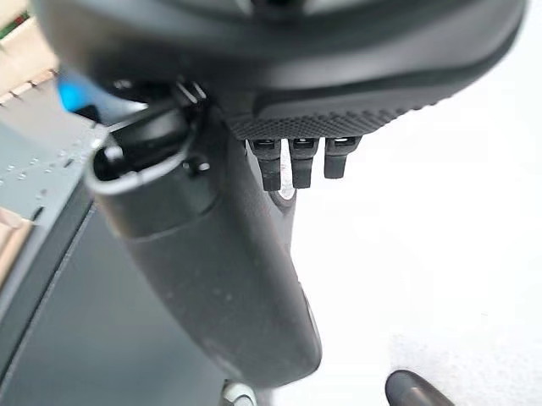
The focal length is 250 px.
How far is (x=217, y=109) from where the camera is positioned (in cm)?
6.3

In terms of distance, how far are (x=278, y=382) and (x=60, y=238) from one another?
0.189 metres

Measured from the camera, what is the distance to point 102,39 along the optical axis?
0.044 m

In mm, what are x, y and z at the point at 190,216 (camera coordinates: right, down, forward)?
(-18, 1, 59)

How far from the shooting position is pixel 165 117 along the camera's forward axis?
54mm

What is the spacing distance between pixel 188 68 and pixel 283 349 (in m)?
0.084

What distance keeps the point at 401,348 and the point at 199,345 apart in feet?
1.495

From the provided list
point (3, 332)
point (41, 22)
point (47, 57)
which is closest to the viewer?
point (41, 22)

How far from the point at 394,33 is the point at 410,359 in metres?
0.496

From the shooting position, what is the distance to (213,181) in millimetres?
60

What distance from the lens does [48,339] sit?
0.572ft

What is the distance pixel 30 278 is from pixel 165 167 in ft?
0.621

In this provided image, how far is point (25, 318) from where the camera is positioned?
165 millimetres

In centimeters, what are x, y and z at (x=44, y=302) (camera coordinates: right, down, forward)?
(-15.4, 6.3, 17.5)

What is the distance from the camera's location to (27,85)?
355mm

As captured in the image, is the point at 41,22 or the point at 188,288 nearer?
the point at 41,22

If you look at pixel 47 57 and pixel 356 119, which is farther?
pixel 47 57

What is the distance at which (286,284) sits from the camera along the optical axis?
8.4 centimetres

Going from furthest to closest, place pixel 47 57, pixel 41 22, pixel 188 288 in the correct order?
pixel 47 57, pixel 188 288, pixel 41 22

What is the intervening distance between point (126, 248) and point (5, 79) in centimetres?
48.0

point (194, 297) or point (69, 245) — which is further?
point (69, 245)

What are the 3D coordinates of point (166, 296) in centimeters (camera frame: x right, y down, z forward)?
(-2.7, 2.3, 6.7)

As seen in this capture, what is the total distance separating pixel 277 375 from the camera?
8.8cm
